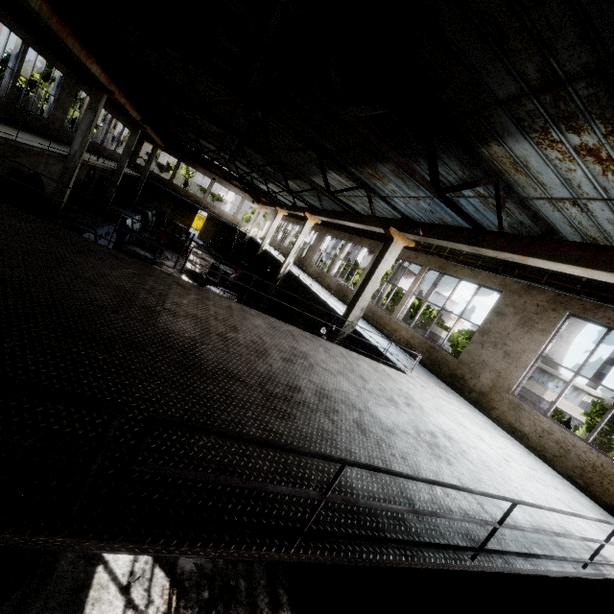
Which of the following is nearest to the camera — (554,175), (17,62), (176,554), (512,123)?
(176,554)

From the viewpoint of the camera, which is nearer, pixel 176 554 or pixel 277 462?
pixel 176 554

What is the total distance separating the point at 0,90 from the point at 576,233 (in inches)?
886

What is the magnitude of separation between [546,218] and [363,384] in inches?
278

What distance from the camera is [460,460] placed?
471 centimetres

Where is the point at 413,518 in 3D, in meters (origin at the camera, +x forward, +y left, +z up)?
(2.78, -0.96, -1.91)

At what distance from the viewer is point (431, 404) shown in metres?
6.91

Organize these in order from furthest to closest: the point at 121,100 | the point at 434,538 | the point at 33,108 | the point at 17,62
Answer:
the point at 33,108
the point at 121,100
the point at 17,62
the point at 434,538

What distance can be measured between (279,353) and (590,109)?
6.05 m

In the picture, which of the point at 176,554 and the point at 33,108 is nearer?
the point at 176,554

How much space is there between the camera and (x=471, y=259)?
11.4 m

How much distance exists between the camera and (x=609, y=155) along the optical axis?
5262mm

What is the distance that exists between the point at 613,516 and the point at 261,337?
307 inches

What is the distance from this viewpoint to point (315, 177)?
17.8 meters

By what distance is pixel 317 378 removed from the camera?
15.6ft

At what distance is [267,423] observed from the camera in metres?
2.97

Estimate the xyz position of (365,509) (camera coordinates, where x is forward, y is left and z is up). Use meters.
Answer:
(2.55, -0.48, -1.69)

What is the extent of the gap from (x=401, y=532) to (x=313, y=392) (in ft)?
6.30

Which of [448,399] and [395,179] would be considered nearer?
[448,399]

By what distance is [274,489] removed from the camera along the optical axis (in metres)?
1.69

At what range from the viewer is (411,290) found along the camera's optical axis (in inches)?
535

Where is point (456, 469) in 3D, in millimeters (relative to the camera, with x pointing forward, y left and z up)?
(4281, -2080, -2268)

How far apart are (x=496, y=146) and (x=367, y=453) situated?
22.7 ft
